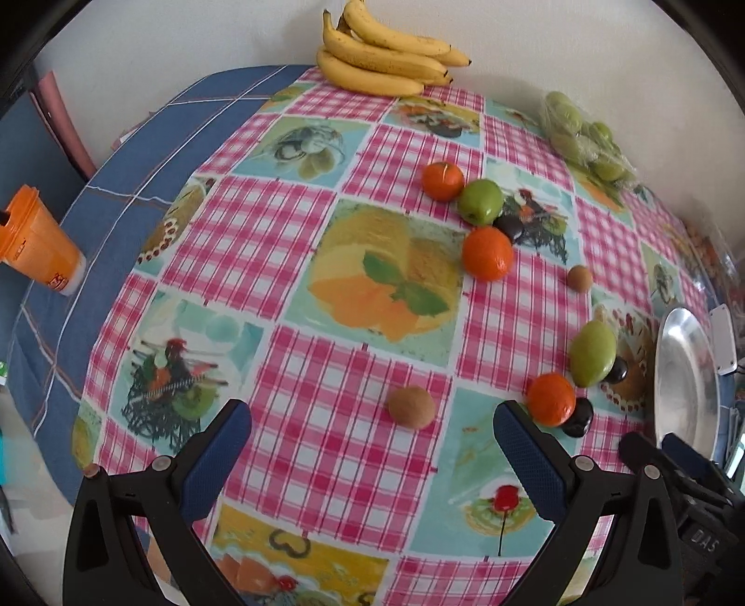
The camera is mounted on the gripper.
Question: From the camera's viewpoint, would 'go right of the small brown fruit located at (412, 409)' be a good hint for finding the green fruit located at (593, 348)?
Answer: Yes.

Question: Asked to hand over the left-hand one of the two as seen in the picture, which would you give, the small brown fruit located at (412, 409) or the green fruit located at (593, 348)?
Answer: The small brown fruit.

